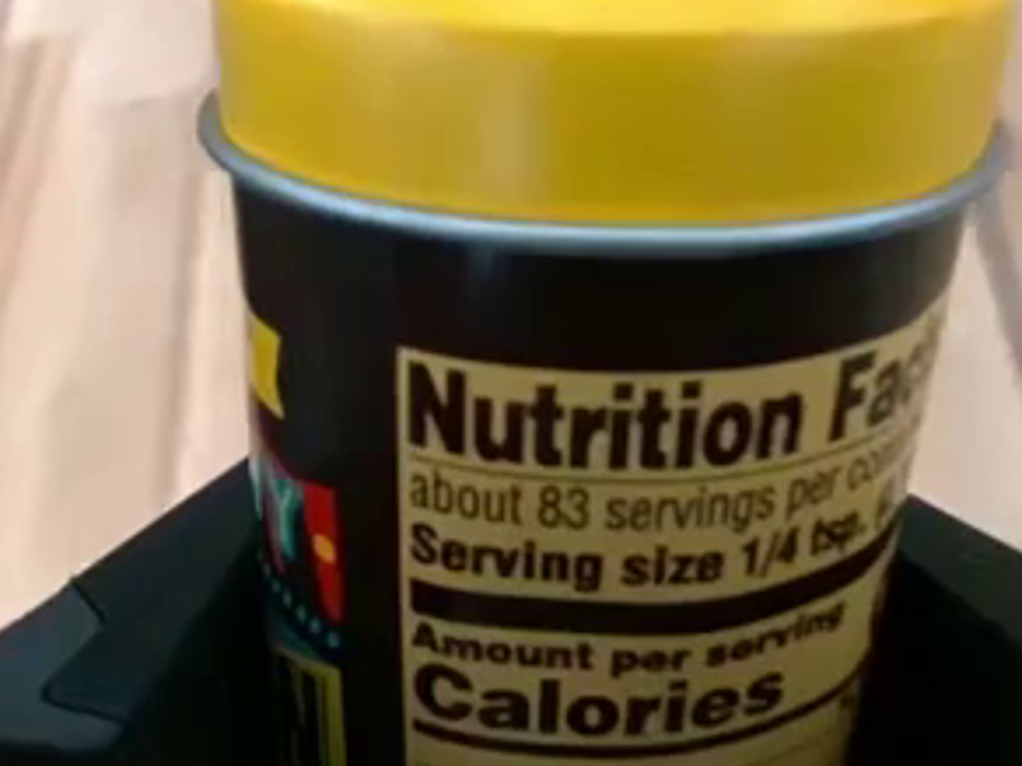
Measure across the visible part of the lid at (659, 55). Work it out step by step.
Real size ≈ 4.0 cm
Edge pixels: (221, 49), (998, 61)
Size in pixels = √((998 − 221)² + (61 − 49)²) = 777 px
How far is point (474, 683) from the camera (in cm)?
6.6
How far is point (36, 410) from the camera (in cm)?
33.8
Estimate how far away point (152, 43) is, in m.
0.407
